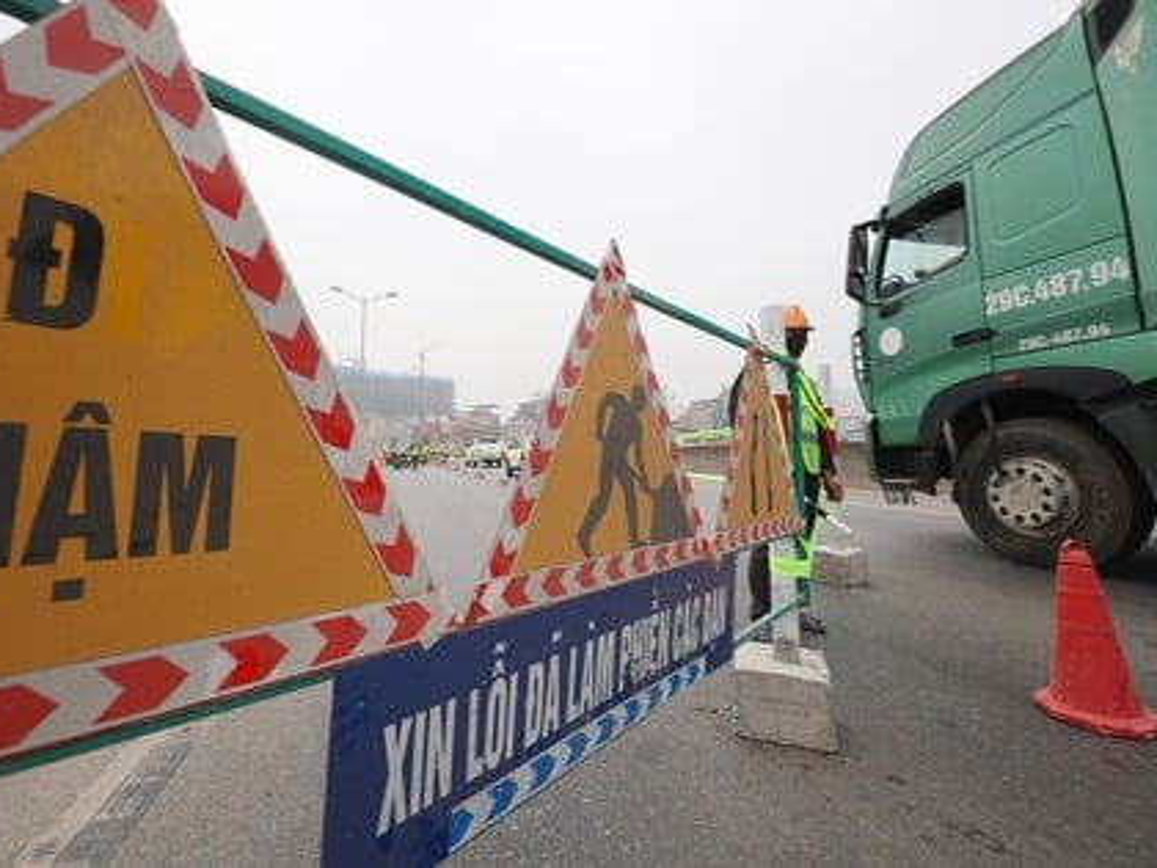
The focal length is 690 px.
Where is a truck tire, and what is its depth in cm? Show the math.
Pixel: (1050, 494)
Endpoints: (960, 469), (1152, 519)
Apparent size = √((1152 - 960)² + (519 - 469)²) = 198 px
Actual size ≈ 106.3 cm
Distance = focal length × actual size / apparent size = 690 × 106.3 / 198 = 370.4 cm
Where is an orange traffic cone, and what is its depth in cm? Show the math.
Pixel: (1092, 659)
Endpoints: (1064, 541), (1111, 737)
Apparent size = √((1111 - 1064)² + (737 - 541)²) = 202 px
Actual size ≈ 63.3 cm
Distance = focal length × actual size / apparent size = 690 × 63.3 / 202 = 216.2 cm
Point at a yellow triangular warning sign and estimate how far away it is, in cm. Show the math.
Pixel: (596, 469)
Endpoints: (563, 596), (618, 252)
Apparent size = √((618 - 563)² + (596 - 252)²) = 348 px
Actual size ≈ 73.7 cm
Distance = focal length × actual size / apparent size = 690 × 73.7 / 348 = 146.1 cm
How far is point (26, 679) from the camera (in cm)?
79.4
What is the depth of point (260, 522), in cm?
95.3
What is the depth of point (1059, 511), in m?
3.67
